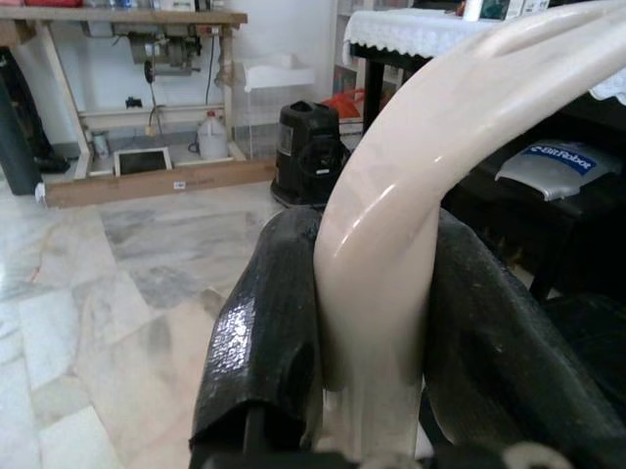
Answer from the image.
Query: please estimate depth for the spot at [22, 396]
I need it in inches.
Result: I'd estimate 35.1 in.
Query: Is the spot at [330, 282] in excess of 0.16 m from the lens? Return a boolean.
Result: False
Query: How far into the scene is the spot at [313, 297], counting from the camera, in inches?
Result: About 2.6 in from the camera.
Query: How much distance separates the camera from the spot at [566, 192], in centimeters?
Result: 85.2 cm or so.
